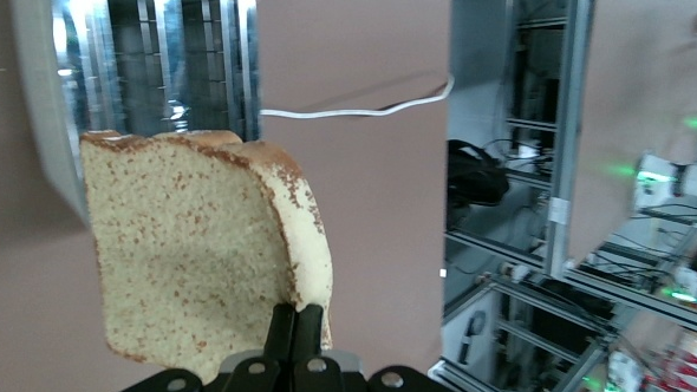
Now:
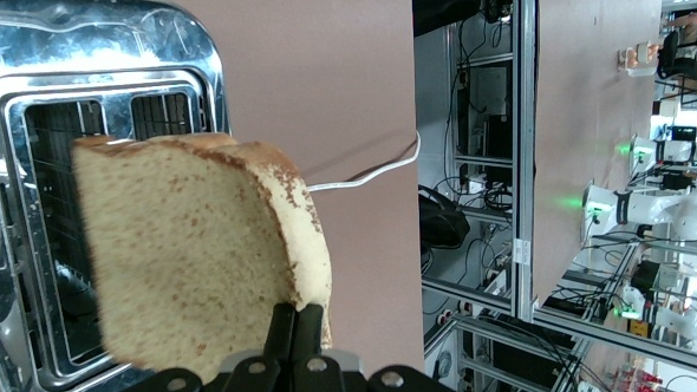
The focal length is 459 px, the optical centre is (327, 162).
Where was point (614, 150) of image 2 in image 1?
[681, 122]
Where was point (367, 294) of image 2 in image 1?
[389, 219]
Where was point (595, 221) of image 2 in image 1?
[647, 191]
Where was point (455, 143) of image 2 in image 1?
[508, 106]
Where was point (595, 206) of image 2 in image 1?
[649, 175]
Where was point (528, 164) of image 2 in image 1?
[573, 123]
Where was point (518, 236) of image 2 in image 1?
[556, 195]
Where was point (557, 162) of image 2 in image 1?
[606, 124]
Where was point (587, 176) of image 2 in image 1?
[644, 145]
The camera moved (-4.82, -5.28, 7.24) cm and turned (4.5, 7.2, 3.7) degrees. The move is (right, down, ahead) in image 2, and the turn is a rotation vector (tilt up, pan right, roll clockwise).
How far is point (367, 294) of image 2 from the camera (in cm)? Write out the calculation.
In image 1: (389, 219)
Lens distortion: small
Corrected for the turn = (389, 219) rotated by (-4.5, -7.2, -3.7) degrees = (336, 253)
Shift in y = 253 - 294 = -41 px
Pixels from centre = 253 - 162 = 91 px
Depth = (focal length × move down - pixels from centre × move ahead) / shift = (459 × (-5.28) - 91 × 7.24) / (-41) = (-2423.52 - 658.84) / (-41) = -3082.36 / (-41) = 75.2 cm
